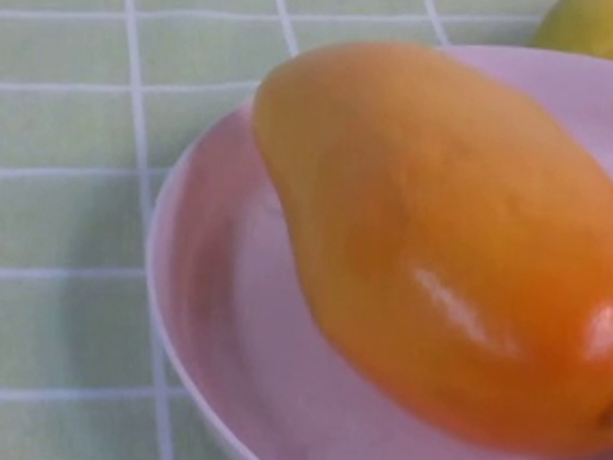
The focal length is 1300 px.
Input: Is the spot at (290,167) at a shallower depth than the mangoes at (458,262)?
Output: No
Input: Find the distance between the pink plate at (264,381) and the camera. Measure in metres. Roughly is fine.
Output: It's 0.29m away.
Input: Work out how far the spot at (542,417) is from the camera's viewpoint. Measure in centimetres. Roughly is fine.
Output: Its depth is about 24cm.
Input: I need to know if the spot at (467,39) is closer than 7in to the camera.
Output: No
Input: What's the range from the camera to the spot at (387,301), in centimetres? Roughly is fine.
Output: I'd estimate 24cm.
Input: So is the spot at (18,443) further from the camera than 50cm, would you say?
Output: No
